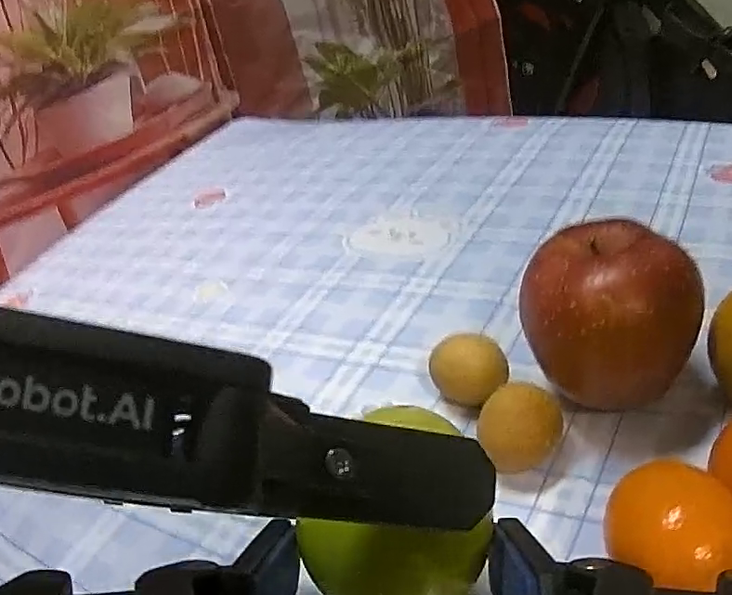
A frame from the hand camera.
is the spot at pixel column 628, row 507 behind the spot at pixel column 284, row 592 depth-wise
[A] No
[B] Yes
[B] Yes
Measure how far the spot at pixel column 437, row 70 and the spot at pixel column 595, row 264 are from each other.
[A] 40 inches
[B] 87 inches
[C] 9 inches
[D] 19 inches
[A] 40 inches
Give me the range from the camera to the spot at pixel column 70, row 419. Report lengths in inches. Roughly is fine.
3 inches
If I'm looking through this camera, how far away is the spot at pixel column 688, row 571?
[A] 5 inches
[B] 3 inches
[A] 5 inches
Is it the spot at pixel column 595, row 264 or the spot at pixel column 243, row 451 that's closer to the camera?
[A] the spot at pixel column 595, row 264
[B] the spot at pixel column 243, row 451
[B] the spot at pixel column 243, row 451
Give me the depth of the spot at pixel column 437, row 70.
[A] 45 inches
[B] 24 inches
[A] 45 inches
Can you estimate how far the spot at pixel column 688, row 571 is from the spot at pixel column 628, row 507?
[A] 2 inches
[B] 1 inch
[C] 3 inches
[B] 1 inch
